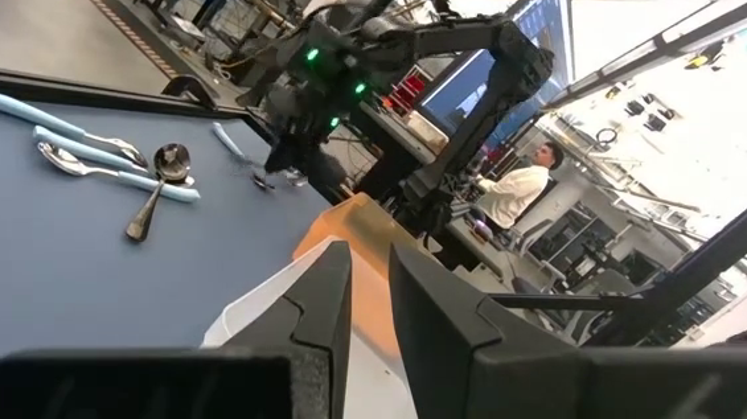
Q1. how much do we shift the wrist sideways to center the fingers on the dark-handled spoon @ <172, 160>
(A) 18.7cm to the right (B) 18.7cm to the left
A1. B

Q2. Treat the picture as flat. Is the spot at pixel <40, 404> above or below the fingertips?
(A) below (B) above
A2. A

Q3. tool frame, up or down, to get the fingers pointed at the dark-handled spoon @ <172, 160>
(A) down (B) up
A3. A

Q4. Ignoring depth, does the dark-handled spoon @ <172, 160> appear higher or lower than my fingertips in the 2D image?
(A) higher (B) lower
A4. A

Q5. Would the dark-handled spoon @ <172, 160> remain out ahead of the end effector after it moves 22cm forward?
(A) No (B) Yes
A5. B

